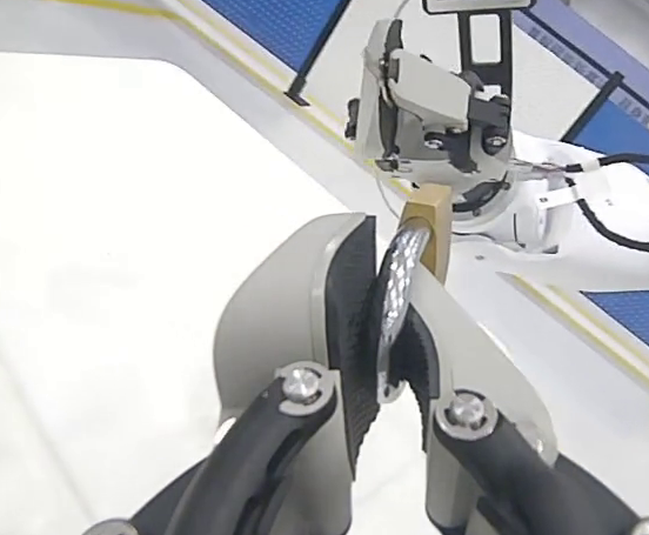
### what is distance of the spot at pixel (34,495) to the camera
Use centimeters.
about 27.2 centimeters

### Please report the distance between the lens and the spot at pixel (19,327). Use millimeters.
about 336 millimeters

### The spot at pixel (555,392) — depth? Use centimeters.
about 219.2 centimeters

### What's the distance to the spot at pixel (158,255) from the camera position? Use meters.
about 0.451 meters

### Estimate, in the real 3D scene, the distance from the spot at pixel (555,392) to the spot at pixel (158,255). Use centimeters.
about 210.6 centimeters

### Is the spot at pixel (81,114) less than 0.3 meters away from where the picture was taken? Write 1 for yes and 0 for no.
0

